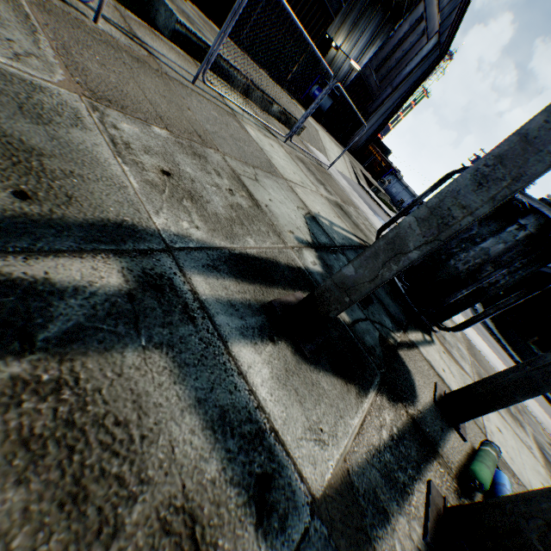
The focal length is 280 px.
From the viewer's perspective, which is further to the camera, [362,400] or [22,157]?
[362,400]

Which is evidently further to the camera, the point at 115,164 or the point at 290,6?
the point at 290,6

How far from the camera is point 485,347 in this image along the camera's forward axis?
11359 millimetres

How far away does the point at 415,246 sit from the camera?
205 cm

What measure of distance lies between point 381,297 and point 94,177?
194 inches

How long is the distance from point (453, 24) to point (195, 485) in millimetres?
32680

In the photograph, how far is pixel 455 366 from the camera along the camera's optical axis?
6004 mm

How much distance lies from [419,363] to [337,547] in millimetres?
3537

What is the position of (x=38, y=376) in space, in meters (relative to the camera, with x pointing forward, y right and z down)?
(1.14, -0.98, 0.42)

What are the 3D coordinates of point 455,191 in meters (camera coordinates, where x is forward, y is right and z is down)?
(1.89, 1.23, -0.58)

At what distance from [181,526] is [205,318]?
1104 millimetres

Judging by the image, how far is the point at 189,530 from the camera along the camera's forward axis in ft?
3.83

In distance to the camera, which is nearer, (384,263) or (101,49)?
(384,263)

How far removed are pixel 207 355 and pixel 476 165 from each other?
7.08ft

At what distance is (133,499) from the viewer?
3.62ft

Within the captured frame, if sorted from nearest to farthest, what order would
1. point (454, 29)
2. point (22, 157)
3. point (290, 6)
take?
point (22, 157) < point (290, 6) < point (454, 29)

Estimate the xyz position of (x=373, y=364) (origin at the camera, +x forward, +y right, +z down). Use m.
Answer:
(3.32, 1.18, 1.07)

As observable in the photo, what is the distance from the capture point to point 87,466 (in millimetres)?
1075

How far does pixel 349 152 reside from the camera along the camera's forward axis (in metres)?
30.0

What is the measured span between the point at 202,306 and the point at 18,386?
1.07m

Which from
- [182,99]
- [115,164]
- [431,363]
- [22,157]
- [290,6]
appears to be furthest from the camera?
[290,6]

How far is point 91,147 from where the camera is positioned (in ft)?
7.43

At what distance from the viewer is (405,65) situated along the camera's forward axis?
22.6 metres
